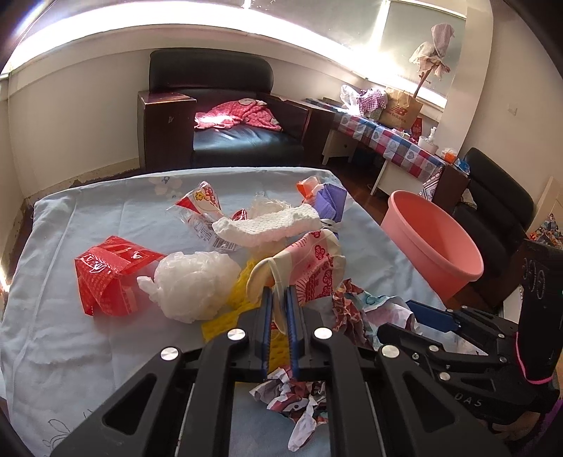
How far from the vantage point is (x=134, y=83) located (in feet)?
2.619

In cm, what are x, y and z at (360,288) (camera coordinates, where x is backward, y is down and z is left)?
(-22.4, 5.5, -8.9)

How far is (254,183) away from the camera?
0.327 metres

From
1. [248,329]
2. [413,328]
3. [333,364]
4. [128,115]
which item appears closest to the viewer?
[333,364]

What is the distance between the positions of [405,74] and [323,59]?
34.68 inches

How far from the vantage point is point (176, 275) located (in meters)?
0.127

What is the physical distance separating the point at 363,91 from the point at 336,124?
1.673 feet

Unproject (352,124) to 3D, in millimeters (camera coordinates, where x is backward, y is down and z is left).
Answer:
(-1455, -890, -563)

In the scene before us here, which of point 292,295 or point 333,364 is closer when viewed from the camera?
point 333,364

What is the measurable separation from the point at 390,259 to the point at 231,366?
0.262 m

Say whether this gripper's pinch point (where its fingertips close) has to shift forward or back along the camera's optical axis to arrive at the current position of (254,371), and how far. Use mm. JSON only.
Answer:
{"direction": "back", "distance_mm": 67}

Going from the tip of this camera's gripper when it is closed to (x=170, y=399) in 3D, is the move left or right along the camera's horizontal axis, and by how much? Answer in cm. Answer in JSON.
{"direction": "left", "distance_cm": 3.3}

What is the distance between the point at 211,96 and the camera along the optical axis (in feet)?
3.242

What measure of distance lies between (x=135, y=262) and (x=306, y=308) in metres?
0.137

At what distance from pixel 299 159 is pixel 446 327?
1012 millimetres

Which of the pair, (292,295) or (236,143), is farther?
(236,143)

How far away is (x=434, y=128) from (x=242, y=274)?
1812 millimetres

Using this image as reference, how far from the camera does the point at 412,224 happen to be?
40.9 centimetres

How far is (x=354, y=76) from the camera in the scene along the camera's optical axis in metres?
1.697

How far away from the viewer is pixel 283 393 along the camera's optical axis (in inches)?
4.41

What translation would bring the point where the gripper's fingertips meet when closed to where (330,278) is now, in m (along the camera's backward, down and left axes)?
(-0.039, -0.003, -0.041)

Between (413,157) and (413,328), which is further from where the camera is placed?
(413,157)

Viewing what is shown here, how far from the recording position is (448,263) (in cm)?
22.6

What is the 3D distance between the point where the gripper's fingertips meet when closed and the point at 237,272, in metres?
0.055

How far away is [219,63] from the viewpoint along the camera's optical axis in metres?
0.927

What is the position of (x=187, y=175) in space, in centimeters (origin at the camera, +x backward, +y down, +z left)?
(-28.7, -9.2, 13.6)

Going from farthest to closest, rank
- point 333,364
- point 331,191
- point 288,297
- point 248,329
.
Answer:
point 331,191, point 288,297, point 248,329, point 333,364
